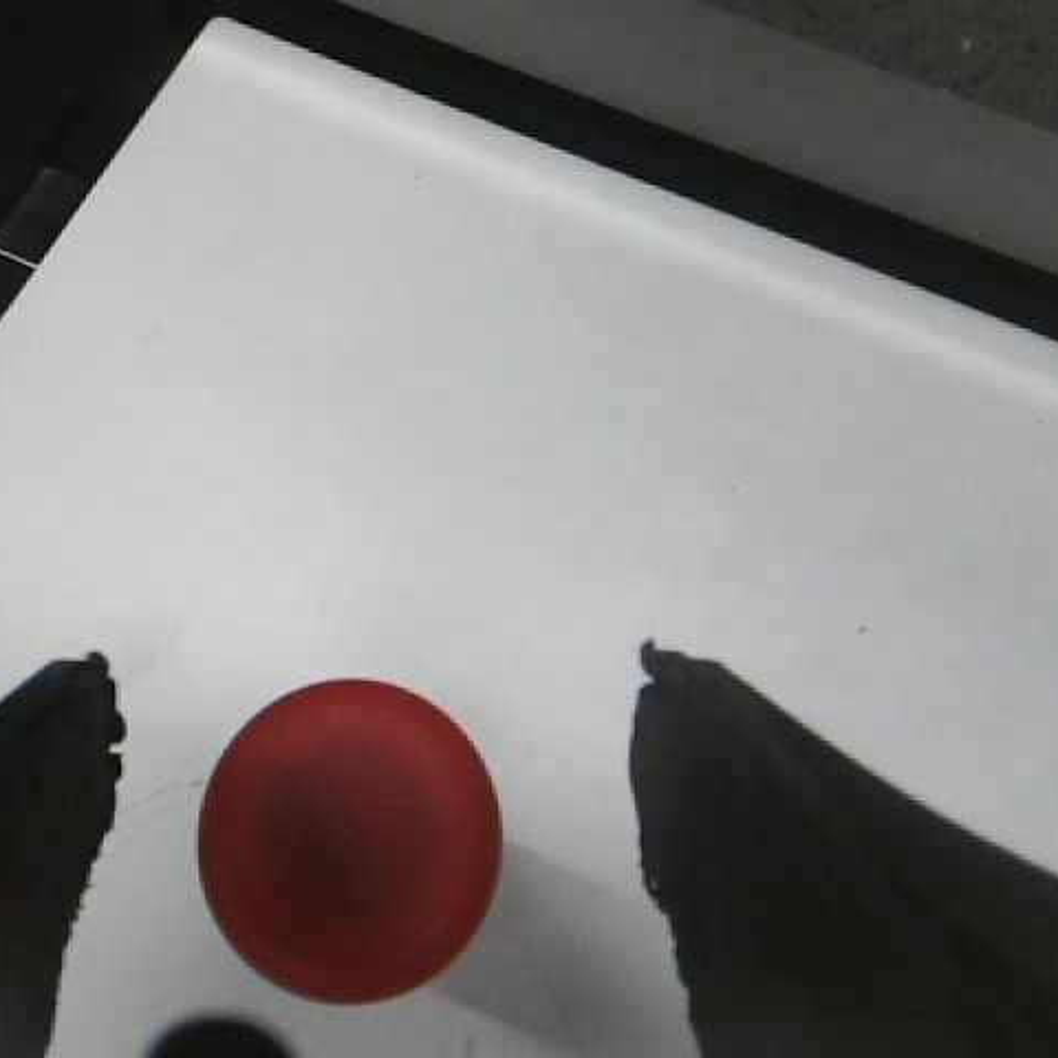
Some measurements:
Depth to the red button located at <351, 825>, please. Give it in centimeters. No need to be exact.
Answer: Depth: 14 cm.
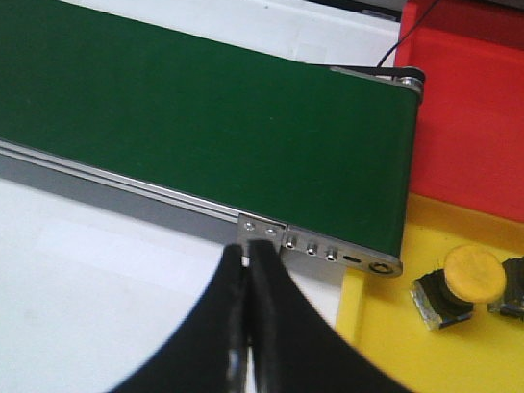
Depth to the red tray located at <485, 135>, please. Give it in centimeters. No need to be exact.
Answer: Depth: 45 cm.
